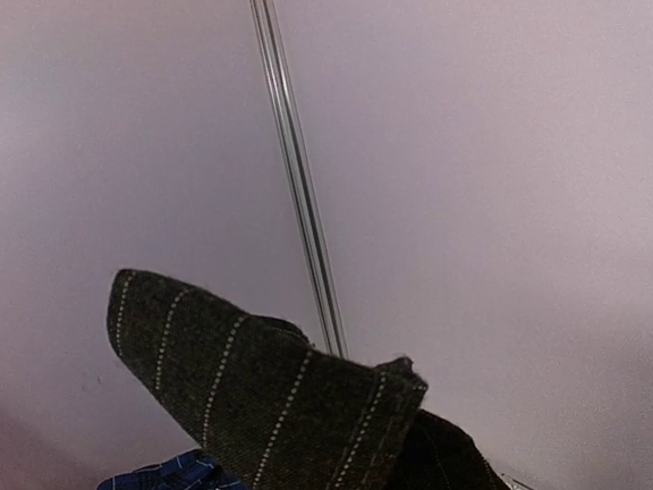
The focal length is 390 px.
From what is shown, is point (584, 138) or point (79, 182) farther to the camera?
point (79, 182)

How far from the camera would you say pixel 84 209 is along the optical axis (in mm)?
495

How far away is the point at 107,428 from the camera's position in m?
0.538

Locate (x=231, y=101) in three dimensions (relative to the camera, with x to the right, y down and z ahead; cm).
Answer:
(-15.8, -23.9, 60.3)

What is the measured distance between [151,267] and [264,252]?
0.199 metres

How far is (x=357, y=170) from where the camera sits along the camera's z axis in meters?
0.562

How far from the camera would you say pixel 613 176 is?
0.263 meters

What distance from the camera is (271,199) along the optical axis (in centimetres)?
66.7

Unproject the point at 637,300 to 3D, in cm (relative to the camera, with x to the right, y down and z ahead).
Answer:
(28.0, 5.1, 26.7)

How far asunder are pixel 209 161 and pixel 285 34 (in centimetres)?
26.0

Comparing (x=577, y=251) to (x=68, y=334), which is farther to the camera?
(x=68, y=334)

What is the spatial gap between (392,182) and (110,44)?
0.478m

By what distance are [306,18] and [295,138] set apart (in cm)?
20.9

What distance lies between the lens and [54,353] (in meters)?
0.485

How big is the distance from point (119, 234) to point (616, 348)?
2.135ft

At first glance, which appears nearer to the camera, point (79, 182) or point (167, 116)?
point (79, 182)

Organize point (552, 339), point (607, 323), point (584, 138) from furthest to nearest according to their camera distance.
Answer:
point (552, 339), point (607, 323), point (584, 138)

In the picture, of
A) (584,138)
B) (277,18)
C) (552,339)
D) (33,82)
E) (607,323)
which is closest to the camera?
(584,138)

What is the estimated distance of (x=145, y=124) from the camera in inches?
20.83

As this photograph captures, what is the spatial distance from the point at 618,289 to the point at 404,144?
11.89 inches

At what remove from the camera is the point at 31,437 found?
1.509ft

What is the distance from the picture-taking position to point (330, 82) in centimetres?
54.6

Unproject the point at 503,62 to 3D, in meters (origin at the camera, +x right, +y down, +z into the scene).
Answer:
(0.171, -0.173, 0.316)
